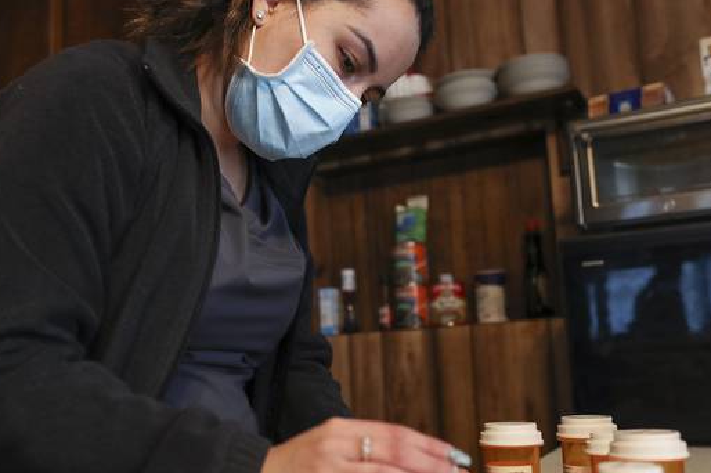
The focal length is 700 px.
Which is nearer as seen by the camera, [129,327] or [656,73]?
[129,327]

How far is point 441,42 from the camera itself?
2.61 m

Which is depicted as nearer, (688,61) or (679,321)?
(679,321)

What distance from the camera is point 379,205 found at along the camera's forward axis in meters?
2.64

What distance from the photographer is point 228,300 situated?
791 millimetres

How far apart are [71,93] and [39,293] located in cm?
21

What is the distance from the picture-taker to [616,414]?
1.67 meters

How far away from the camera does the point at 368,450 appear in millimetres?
545

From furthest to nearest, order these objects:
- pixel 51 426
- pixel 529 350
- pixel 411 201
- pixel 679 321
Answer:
pixel 411 201
pixel 529 350
pixel 679 321
pixel 51 426

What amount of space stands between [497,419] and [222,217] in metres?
1.44

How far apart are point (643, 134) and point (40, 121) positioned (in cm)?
164

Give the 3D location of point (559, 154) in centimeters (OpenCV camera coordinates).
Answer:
(64, -26, 227)

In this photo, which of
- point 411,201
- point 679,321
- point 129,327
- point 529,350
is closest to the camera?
point 129,327

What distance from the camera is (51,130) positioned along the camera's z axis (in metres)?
0.61

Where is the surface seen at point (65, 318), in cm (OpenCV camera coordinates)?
(-24, 7, 57)

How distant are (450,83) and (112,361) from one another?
183cm

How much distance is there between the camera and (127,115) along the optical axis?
0.69 metres

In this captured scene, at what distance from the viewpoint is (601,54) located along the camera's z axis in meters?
2.36

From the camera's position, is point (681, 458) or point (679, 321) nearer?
point (681, 458)

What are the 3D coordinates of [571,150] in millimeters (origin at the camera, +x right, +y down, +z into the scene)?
(574, -228, 1915)

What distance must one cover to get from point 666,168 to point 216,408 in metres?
1.49

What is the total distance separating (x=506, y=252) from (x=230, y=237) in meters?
1.71

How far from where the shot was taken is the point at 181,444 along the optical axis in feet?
1.68
